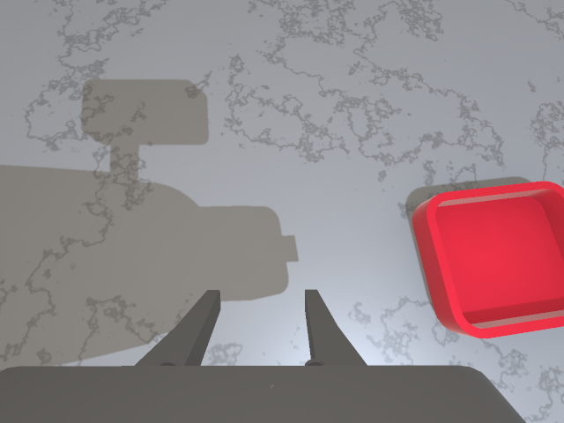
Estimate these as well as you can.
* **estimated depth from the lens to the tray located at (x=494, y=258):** 203 millimetres
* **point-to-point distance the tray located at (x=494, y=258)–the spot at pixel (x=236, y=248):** 182 millimetres
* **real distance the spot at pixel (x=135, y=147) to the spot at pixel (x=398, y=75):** 221 millimetres
